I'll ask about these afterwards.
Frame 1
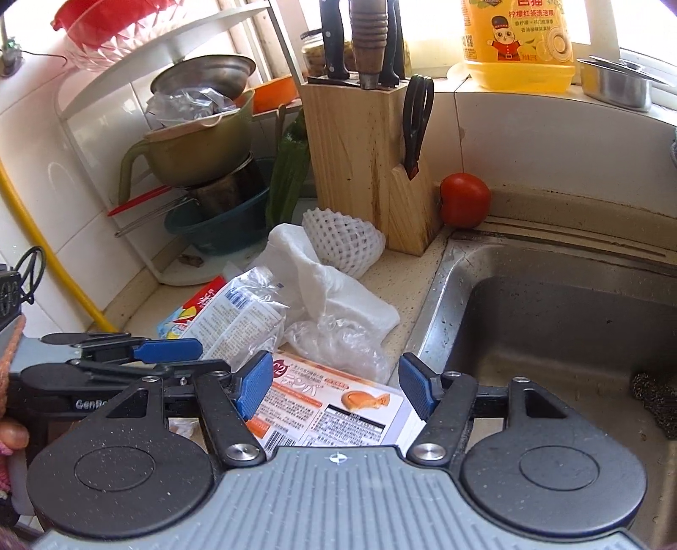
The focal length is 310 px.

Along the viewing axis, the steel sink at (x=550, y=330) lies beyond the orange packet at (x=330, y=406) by 0.120 metres.
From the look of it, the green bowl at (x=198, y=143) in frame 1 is 0.336 metres from the camera.
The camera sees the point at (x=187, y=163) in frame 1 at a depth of 0.353 metres.
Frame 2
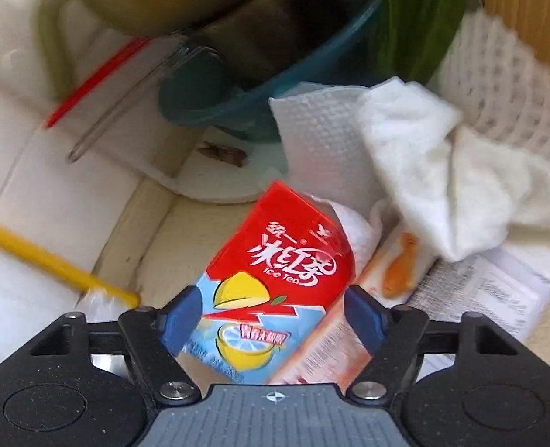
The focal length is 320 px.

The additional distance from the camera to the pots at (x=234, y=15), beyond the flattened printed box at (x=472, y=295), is 0.045 metres.
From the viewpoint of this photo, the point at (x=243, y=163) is 0.276 metres away.
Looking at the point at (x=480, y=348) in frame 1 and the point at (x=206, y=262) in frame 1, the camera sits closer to the point at (x=480, y=348) in frame 1.
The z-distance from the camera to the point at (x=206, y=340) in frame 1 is 0.257 metres.
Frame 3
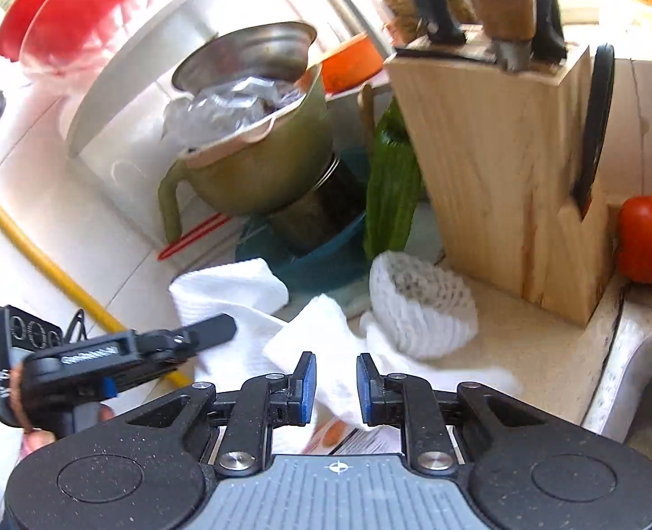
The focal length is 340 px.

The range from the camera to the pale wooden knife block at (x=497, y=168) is 0.175 metres.
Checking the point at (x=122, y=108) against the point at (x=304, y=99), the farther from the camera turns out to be the point at (x=122, y=108).
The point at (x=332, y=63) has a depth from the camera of 0.335 metres.
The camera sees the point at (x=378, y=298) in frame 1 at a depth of 0.316 metres.
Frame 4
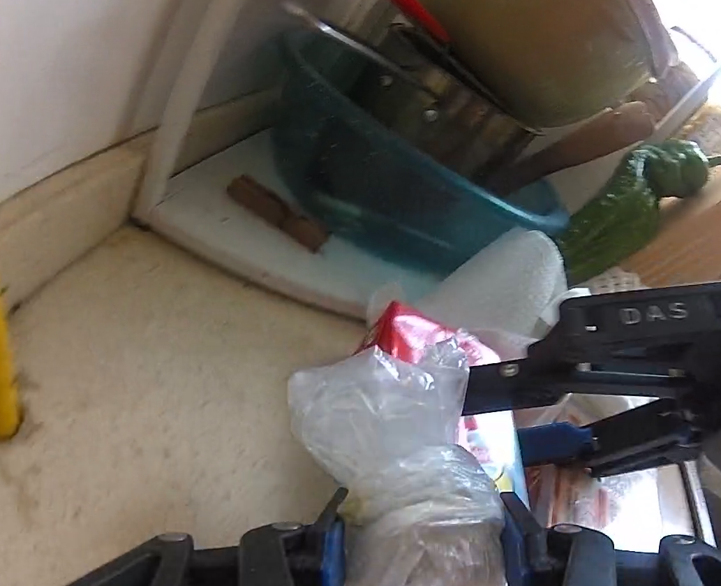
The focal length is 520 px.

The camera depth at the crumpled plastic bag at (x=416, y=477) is 0.121 metres.
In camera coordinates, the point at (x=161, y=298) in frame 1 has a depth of 0.459 metres.
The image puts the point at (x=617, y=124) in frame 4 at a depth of 0.343 metres.
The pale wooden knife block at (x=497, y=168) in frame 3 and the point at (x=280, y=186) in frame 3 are 0.203 metres apart.
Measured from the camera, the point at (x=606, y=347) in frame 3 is 0.176 metres away.
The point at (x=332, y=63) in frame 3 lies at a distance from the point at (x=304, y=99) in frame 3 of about 0.106 metres.
